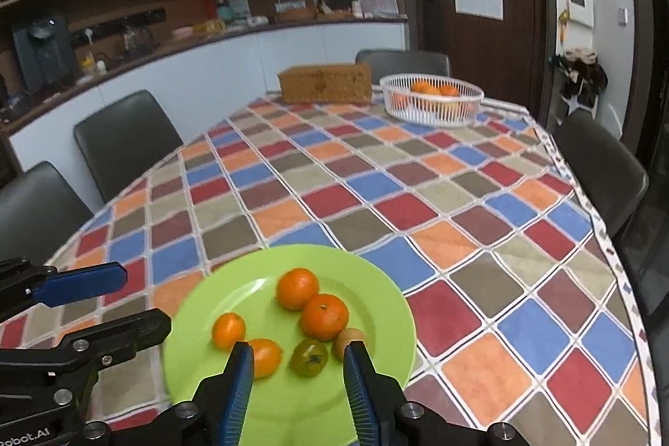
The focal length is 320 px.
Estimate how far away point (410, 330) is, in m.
0.249
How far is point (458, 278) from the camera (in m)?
0.307
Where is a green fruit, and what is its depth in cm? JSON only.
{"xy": [309, 357], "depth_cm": 23.8}
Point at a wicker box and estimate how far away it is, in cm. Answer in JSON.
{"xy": [344, 82], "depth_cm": 74.7}
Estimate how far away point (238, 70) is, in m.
1.531
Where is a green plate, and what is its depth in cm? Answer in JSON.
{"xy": [298, 417], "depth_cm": 22.1}
